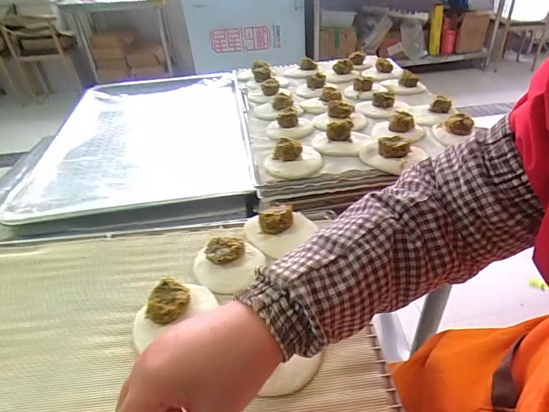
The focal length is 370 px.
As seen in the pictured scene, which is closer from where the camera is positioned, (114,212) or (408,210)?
(408,210)

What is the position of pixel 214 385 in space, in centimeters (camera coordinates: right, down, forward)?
(-3.5, 10.5, 22.1)

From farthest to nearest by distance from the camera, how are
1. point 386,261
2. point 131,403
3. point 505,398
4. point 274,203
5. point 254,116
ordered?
point 254,116, point 274,203, point 505,398, point 386,261, point 131,403

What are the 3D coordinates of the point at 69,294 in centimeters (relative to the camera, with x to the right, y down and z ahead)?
(-22.8, 9.9, 43.5)

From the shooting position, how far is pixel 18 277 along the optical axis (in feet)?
1.506

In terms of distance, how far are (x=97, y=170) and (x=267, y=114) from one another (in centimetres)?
33.0

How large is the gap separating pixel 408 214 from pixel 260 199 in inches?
11.31

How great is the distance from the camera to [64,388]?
34.5cm

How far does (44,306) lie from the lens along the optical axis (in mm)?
421

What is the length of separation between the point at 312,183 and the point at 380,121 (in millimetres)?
244

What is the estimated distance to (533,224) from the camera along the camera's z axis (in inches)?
10.22

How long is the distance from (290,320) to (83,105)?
927 mm

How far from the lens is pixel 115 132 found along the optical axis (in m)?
0.808

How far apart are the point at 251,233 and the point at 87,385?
0.760 ft

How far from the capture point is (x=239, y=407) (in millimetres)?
227

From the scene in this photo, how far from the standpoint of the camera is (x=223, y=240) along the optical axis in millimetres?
452

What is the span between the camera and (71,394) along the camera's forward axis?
1.113 ft

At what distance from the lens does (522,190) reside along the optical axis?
250mm

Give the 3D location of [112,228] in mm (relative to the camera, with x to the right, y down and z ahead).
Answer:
(-236, 32, 564)

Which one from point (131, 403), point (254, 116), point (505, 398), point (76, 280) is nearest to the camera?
point (131, 403)

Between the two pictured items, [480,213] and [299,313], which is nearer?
[299,313]

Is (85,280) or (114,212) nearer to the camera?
(85,280)

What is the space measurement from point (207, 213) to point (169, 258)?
0.116 metres
